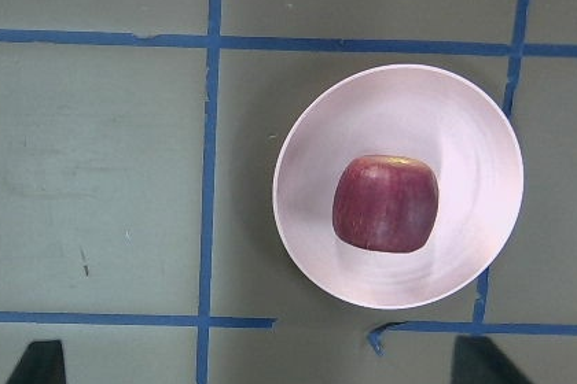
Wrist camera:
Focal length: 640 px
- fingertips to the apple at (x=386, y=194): 31.7 cm.
